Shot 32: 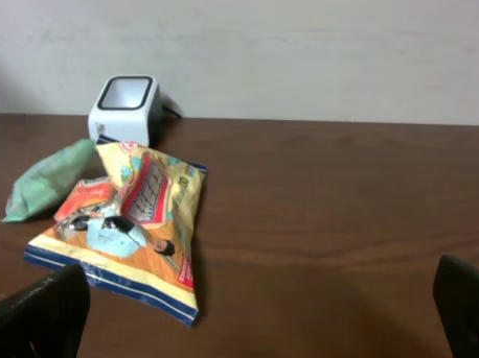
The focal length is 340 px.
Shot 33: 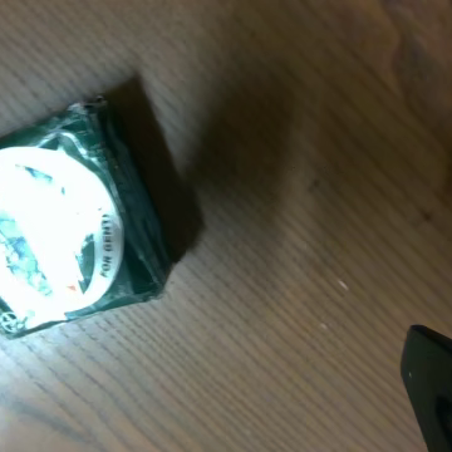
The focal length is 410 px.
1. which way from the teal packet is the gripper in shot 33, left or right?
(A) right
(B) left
(A)
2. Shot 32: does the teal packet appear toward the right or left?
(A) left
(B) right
(A)
